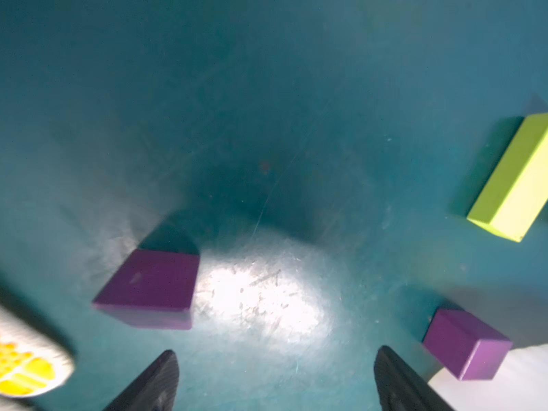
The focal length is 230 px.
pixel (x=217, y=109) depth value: 101 millimeters
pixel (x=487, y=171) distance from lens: 135 millimeters
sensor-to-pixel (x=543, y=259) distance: 162 millimeters
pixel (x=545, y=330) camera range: 183 millimeters
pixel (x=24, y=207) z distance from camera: 95 millimeters
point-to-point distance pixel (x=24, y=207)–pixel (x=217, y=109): 87 millimeters
